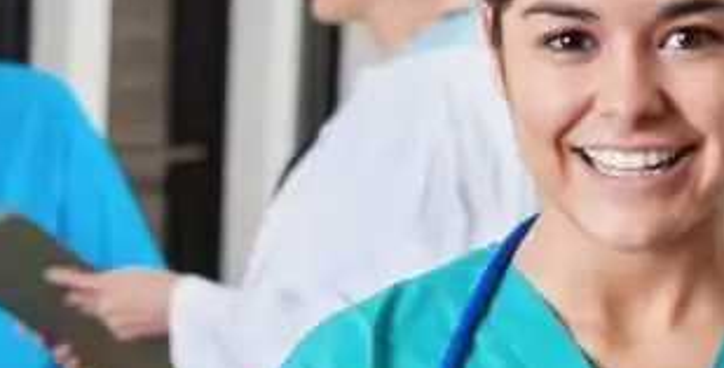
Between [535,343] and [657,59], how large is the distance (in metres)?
0.15

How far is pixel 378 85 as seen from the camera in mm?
2146

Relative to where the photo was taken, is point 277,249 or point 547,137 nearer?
point 547,137

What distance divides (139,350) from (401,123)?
0.47 meters

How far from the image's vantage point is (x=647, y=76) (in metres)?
1.11

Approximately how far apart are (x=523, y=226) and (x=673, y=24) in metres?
0.15

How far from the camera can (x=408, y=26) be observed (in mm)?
2236

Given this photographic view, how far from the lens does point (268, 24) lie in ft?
9.70

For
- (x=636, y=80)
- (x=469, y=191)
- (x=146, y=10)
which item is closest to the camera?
(x=636, y=80)

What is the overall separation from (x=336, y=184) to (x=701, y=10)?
1.05 metres

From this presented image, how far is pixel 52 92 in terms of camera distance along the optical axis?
2568 millimetres

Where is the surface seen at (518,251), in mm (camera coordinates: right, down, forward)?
(78, 34, 1202)

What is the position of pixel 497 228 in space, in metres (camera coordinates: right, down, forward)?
(0.12, 0.04, 2.14)

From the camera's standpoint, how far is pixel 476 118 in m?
2.12

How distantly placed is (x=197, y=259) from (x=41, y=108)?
38 centimetres

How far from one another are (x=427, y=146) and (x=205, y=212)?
803 millimetres

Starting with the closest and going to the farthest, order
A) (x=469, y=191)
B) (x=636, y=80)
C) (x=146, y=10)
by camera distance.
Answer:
(x=636, y=80) → (x=469, y=191) → (x=146, y=10)

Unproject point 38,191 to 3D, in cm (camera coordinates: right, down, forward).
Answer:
(-34, 1, 249)

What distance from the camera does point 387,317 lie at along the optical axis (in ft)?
3.85

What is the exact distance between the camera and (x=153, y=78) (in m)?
2.84

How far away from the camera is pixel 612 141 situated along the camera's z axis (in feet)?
3.63

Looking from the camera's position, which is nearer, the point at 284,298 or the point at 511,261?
the point at 511,261
